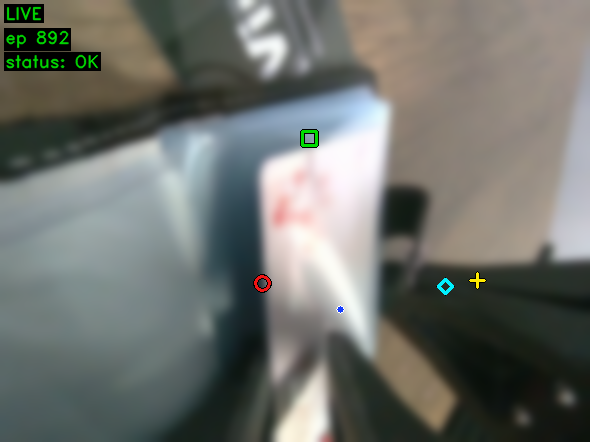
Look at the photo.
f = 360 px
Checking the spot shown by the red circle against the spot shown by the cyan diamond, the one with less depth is the spot shown by the red circle.
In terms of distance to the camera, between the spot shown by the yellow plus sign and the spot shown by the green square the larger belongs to the spot shown by the yellow plus sign.
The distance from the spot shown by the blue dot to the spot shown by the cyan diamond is 39 mm.
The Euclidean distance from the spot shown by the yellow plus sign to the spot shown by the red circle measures 78 mm.
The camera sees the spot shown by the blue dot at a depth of 105 mm.
